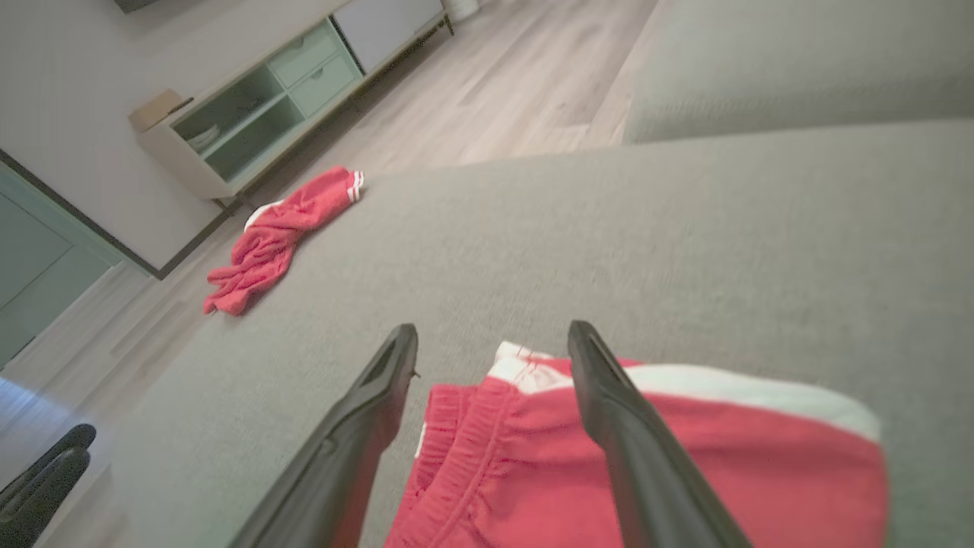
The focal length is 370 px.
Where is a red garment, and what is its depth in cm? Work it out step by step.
Location: (313, 206)
Edge pixels: (204, 313), (346, 169)
Size in pixels = sqrt((346 - 204)**2 + (313 - 169)**2) = 202 px
Real size ~ 27.0 cm
Depth = focal length * real size / size in pixels = 370 * 27.0 / 202 = 49.5 cm
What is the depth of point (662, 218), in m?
0.248
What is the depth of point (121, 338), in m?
1.535
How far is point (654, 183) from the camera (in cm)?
28.0
